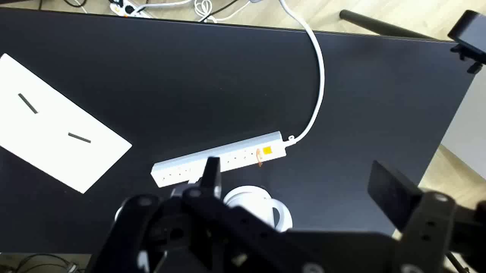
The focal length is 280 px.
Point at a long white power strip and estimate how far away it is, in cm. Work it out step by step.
Position in the image: (260, 149)
Endpoints: (153, 177), (283, 143)
Size in the image = sqrt((283 - 153)^2 + (177 - 143)^2) = 134 px
Physical size ≈ 32.4 cm
Distance from the camera = focal length * physical size / size in the image = 280 * 32.4 / 134 = 67.7 cm
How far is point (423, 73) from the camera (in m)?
0.60
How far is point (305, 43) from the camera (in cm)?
55.9
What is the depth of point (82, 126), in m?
0.63
